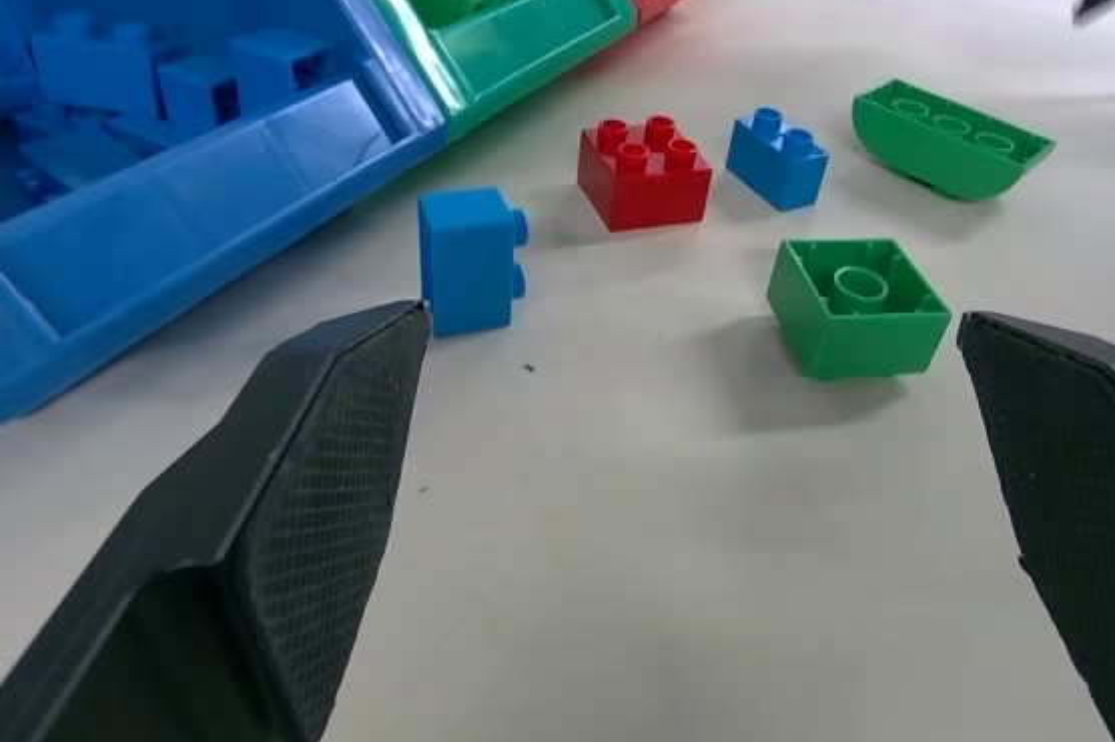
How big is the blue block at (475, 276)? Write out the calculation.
Actual span ≈ 3.5 cm
Opposite edges: (471, 189), (478, 329)
Span in pixels = √((478 − 471)² + (329 − 189)²) = 140 px
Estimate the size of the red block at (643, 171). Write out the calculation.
Actual span ≈ 4.2 cm
Opposite edges: (578, 179), (707, 164)
Span in pixels = √((707 − 578)² + (179 − 164)²) = 130 px
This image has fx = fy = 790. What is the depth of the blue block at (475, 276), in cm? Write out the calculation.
Distance from the camera = focal length × actual span / span in pixels = 790 × 3.5 / 140 = 19.8 cm
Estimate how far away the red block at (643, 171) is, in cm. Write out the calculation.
Distance from the camera = focal length × actual span / span in pixels = 790 × 4.2 / 130 = 25.5 cm
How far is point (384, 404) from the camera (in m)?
0.086
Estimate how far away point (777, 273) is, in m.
0.208
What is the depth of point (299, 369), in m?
0.074
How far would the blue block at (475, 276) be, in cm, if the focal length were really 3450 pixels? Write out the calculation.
Distance from the camera = focal length × actual span / span in pixels = 3450 × 3.5 / 140 = 86.2 cm
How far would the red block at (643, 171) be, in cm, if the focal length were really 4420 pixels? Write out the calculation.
Distance from the camera = focal length × actual span / span in pixels = 4420 × 4.2 / 130 = 142.8 cm
